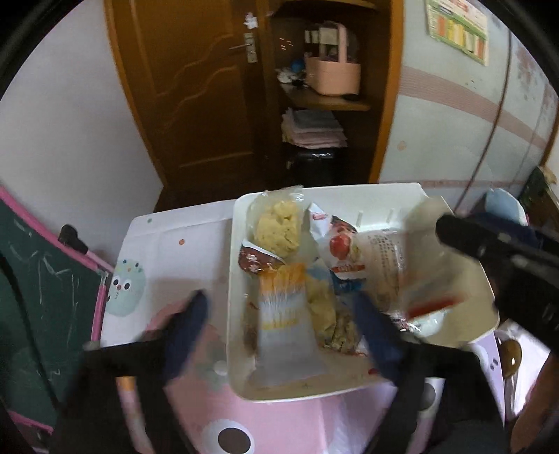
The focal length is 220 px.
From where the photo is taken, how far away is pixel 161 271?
31.9 centimetres

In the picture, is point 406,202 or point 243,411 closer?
point 243,411

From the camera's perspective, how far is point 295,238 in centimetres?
28.4

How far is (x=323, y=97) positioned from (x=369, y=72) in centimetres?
21.5

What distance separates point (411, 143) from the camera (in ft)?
2.303

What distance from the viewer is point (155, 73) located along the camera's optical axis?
814 millimetres

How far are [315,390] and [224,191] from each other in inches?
56.00

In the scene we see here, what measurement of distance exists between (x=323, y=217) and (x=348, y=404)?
24.9 cm

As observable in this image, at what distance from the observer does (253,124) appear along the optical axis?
1.214 meters

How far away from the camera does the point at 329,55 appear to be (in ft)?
2.043

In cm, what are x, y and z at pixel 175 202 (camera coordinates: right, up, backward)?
(-73.8, 25.1, -141.7)

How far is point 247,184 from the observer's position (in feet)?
4.780

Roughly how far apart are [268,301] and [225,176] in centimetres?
142.2

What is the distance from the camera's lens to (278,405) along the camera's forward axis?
0.639 feet

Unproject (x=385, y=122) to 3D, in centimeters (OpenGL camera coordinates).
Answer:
(37.9, 40.5, -61.4)

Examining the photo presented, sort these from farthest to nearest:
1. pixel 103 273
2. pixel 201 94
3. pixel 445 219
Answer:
pixel 201 94
pixel 103 273
pixel 445 219

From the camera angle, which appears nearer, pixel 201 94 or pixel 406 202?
pixel 406 202

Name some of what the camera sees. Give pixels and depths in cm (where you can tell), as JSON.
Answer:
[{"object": "pink cartoon cloth", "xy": [182, 244], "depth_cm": 34.9}, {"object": "pink basket", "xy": [332, 70], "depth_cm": 59.7}, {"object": "green chalkboard", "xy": [35, 279]}, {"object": "white bin", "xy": [232, 265], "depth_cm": 21.9}]
